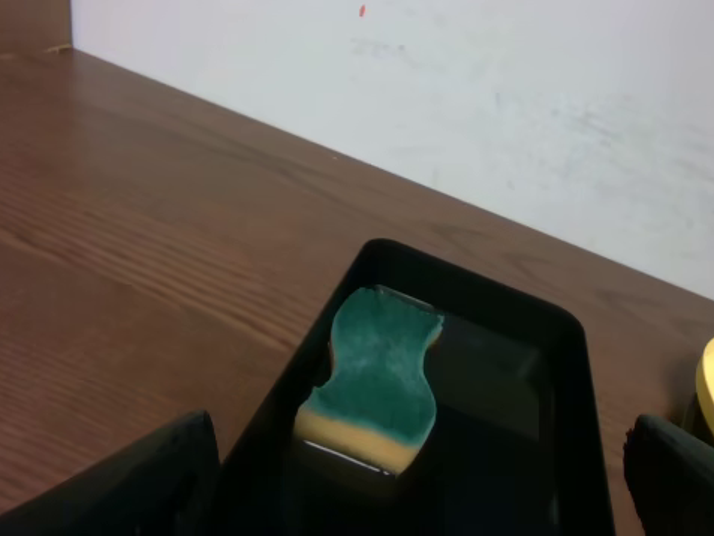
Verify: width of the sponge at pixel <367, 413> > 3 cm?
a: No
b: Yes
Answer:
b
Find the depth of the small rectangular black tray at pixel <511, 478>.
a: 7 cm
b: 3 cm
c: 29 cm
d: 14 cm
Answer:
c
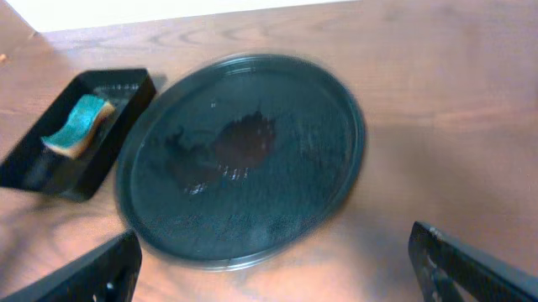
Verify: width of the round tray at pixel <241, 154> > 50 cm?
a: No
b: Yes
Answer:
a
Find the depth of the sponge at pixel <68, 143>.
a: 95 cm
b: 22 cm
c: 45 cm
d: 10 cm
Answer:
c
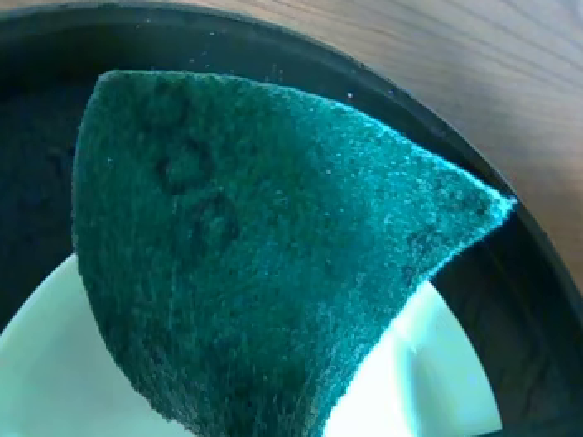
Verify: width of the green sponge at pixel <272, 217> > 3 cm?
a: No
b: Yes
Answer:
b
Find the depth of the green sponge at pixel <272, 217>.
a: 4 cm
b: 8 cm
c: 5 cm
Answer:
b
